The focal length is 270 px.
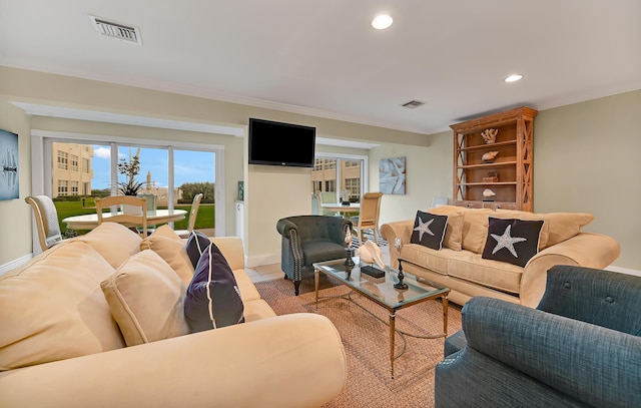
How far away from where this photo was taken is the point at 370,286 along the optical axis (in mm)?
1984

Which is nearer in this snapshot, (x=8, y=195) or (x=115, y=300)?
(x=115, y=300)

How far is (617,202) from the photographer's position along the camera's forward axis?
10.9 ft

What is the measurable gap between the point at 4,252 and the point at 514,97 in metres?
6.96

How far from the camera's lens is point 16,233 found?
11.9 ft

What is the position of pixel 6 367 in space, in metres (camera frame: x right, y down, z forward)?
(-0.71, 0.37, 0.60)

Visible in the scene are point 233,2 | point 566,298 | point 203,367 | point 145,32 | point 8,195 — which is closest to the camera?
point 203,367

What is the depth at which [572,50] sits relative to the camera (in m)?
2.40

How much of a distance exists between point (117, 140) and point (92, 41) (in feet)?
8.54

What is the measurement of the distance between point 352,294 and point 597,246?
2040 millimetres

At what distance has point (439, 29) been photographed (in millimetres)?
2094

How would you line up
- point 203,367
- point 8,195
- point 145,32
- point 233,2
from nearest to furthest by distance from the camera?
point 203,367
point 233,2
point 145,32
point 8,195

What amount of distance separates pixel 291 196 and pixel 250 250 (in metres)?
1.02

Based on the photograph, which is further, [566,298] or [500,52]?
[500,52]

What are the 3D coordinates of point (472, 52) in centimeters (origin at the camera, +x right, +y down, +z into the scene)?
(138, -138, 244)

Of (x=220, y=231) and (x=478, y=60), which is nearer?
(x=478, y=60)

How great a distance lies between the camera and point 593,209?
138 inches

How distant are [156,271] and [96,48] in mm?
2521

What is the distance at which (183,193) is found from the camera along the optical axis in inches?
200

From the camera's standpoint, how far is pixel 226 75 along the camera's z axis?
2.95 metres

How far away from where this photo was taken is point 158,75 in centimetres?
293

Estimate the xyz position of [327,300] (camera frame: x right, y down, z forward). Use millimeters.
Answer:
(64, 952, 2650)

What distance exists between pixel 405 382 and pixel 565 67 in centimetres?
336
